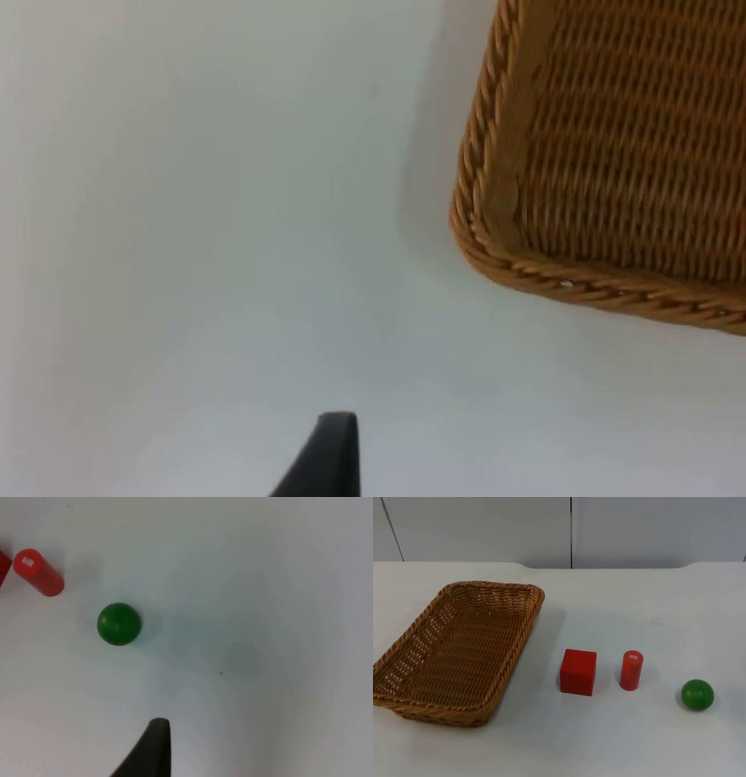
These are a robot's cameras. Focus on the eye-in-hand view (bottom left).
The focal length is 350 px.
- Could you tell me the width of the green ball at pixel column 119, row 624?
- 1.7 inches
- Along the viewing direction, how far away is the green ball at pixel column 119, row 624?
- 13.8 inches
